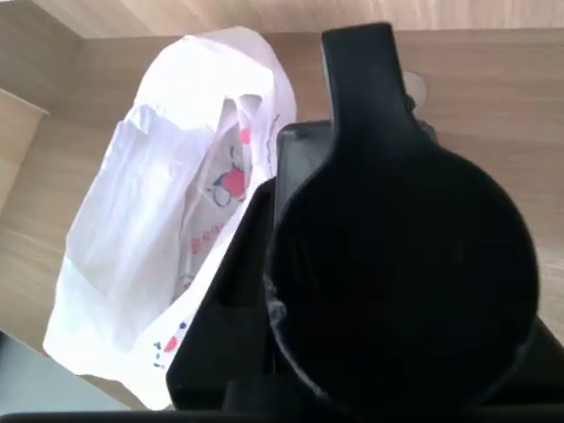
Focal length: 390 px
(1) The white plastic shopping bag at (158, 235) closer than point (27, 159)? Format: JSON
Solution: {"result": true}
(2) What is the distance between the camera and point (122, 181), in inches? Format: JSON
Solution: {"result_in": 17.2}
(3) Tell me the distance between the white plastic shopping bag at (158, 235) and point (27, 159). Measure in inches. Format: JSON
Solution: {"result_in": 13.9}
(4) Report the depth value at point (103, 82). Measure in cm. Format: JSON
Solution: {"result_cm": 61.8}
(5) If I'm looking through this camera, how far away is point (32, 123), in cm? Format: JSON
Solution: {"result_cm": 64.5}
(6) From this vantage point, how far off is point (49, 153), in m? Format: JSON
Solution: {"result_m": 0.619}
